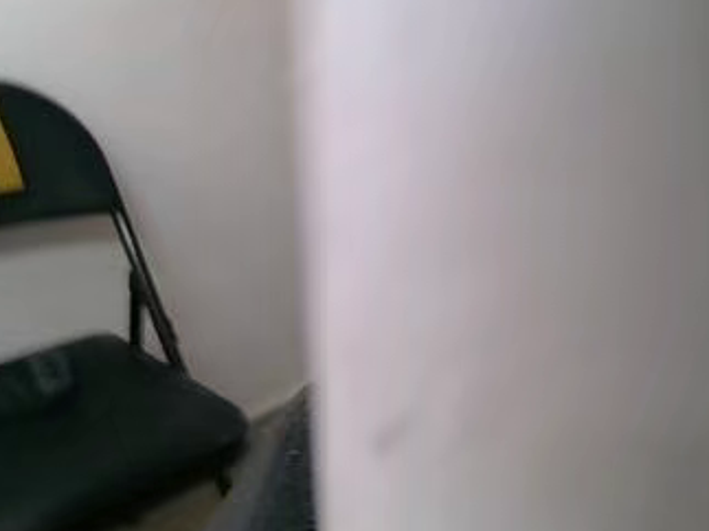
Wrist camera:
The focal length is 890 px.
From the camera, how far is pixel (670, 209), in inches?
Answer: 2.1
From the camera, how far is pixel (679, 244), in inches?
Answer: 2.2
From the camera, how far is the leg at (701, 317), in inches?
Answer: 2.2
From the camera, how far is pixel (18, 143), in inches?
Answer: 41.1
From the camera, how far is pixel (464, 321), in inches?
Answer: 2.4
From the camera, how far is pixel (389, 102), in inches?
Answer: 2.5
